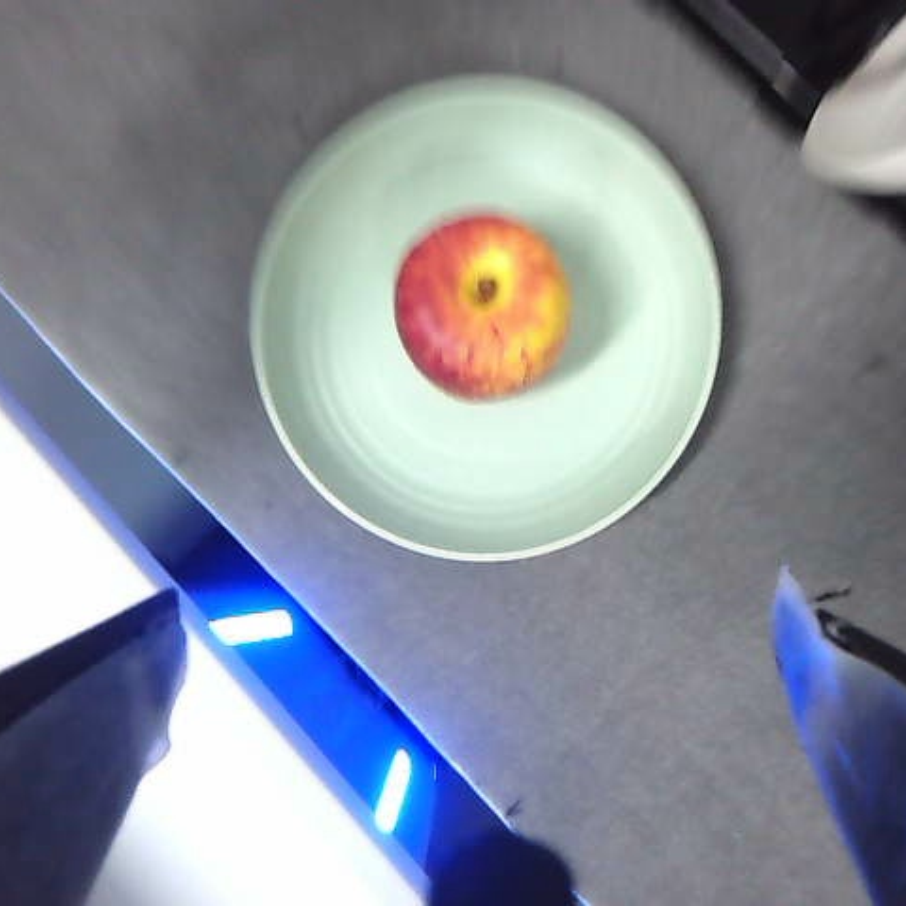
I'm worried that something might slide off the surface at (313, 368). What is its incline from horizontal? 26 degrees
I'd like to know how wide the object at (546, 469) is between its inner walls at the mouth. 0.193 m
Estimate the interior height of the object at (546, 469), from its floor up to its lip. 0.020 m
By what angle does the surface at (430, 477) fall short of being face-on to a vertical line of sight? 6 degrees
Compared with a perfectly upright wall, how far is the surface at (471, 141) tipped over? 55 degrees
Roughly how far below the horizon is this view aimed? 83 degrees
